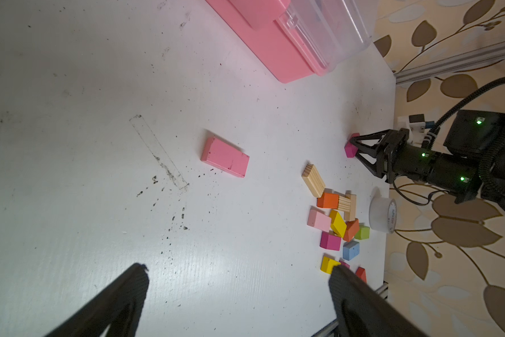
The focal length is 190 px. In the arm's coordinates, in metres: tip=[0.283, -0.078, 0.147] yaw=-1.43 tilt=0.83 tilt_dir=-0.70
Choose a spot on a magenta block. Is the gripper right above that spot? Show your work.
Magenta block: pixel (330, 241)
Where the gripper would land: (159, 222)
Offset right in the picture ≈ 0.335 m
Offset up in the picture ≈ -0.083 m
Picture right, in the arm's axes = (cos(yaw), sin(yaw)) = (cos(-1.43), sin(-1.43)) = (0.140, -0.990)
Picture up, in the arm's axes = (-sin(yaw), cos(yaw)) = (0.990, 0.140)
Move = offset right · picture right + offset up · picture up = 0.335 · (0.140, -0.990) + (-0.083) · (0.990, 0.140) = (-0.035, -0.343) m
Goal = tip + move = (0.283, -0.078) + (-0.035, -0.343) = (0.248, -0.421) m
Length of the move = √((-0.035)² + (-0.343)²) = 0.345 m
Lined up (within 0.02 m)? 0.345 ≥ 0.02, so no
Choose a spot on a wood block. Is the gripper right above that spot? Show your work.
Wood block: pixel (311, 177)
Where the gripper would land: (159, 222)
Offset right in the picture ≈ 0.261 m
Offset up in the picture ≈ 0.042 m
Picture right, in the arm's axes = (cos(yaw), sin(yaw)) = (cos(-1.43), sin(-1.43)) = (0.140, -0.990)
Picture up, in the arm's axes = (-sin(yaw), cos(yaw)) = (0.990, 0.140)
Move = offset right · picture right + offset up · picture up = 0.261 · (0.140, -0.990) + 0.042 · (0.990, 0.140) = (0.078, -0.253) m
Goal = tip + move = (0.283, -0.078) + (0.078, -0.253) = (0.361, -0.331) m
Length of the move = √(0.078² + (-0.253)²) = 0.265 m
Lined up (within 0.02 m)? 0.265 ≥ 0.02, so no
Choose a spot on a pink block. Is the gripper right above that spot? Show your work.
Pink block: pixel (221, 155)
Where the gripper would land: (159, 222)
Offset right in the picture ≈ 0.063 m
Offset up in the picture ≈ 0.068 m
Picture right, in the arm's axes = (cos(yaw), sin(yaw)) = (cos(-1.43), sin(-1.43)) = (0.140, -0.990)
Picture up, in the arm's axes = (-sin(yaw), cos(yaw)) = (0.990, 0.140)
Move = offset right · picture right + offset up · picture up = 0.063 · (0.140, -0.990) + 0.068 · (0.990, 0.140) = (0.076, -0.053) m
Goal = tip + move = (0.283, -0.078) + (0.076, -0.053) = (0.359, -0.131) m
Length of the move = √(0.076² + (-0.053)²) = 0.093 m
Lined up (within 0.02 m)? 0.093 ≥ 0.02, so no
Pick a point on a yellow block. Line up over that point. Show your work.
Yellow block: pixel (338, 224)
Where the gripper would land: (159, 222)
Offset right in the picture ≈ 0.367 m
Offset up in the picture ≈ -0.054 m
Picture right, in the arm's axes = (cos(yaw), sin(yaw)) = (cos(-1.43), sin(-1.43)) = (0.140, -0.990)
Picture up, in the arm's axes = (-sin(yaw), cos(yaw)) = (0.990, 0.140)
Move = offset right · picture right + offset up · picture up = 0.367 · (0.140, -0.990) + (-0.054) · (0.990, 0.140) = (-0.002, -0.371) m
Goal = tip + move = (0.283, -0.078) + (-0.002, -0.371) = (0.281, -0.449) m
Length of the move = √((-0.002)² + (-0.371)²) = 0.371 m
Lined up already (within 0.02 m)? 0.371 ≥ 0.02, so no
